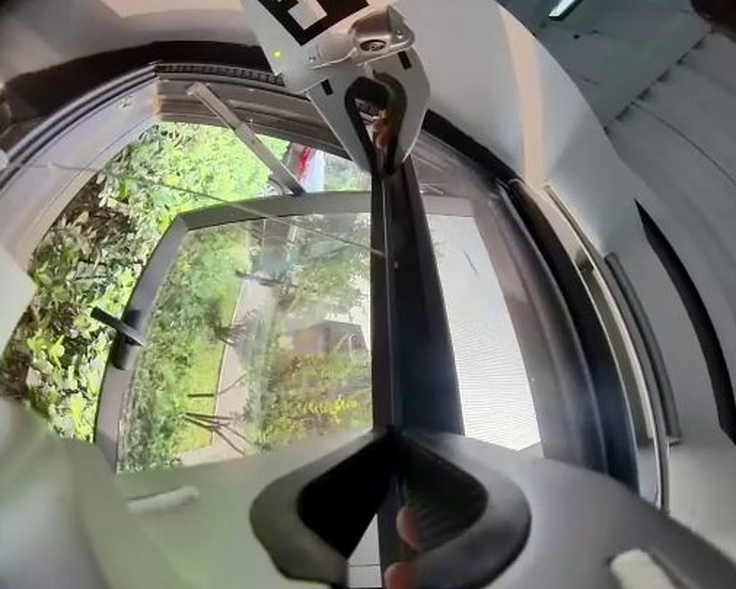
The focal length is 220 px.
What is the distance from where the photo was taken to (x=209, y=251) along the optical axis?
1.559ft

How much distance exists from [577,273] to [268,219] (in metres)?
0.644

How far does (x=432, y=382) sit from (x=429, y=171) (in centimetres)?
45.6

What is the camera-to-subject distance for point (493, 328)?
343mm

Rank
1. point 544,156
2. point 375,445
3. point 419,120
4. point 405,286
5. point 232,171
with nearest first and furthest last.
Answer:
point 375,445 < point 405,286 < point 419,120 < point 544,156 < point 232,171

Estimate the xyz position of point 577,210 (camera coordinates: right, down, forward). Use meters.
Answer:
(0.608, -0.271, 0.476)

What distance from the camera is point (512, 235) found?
0.390 meters

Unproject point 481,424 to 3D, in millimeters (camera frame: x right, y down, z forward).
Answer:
(163, 188, 261)

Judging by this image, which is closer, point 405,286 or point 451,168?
point 405,286

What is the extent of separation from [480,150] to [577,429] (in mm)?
536

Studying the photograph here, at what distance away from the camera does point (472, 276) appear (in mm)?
404

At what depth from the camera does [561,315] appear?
26.8 cm

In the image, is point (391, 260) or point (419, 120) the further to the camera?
point (419, 120)

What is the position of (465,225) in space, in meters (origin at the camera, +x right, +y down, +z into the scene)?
(0.226, -0.168, 0.484)

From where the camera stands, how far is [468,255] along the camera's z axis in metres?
0.432

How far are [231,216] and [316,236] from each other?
0.788ft

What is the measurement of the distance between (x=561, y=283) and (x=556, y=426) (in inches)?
9.08

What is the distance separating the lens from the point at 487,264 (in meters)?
0.421

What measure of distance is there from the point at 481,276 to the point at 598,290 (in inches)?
28.00

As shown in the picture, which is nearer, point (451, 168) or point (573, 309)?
point (573, 309)

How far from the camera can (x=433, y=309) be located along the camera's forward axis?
0.121 meters

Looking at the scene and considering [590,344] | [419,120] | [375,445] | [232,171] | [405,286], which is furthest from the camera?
[232,171]

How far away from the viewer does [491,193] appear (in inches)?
17.60
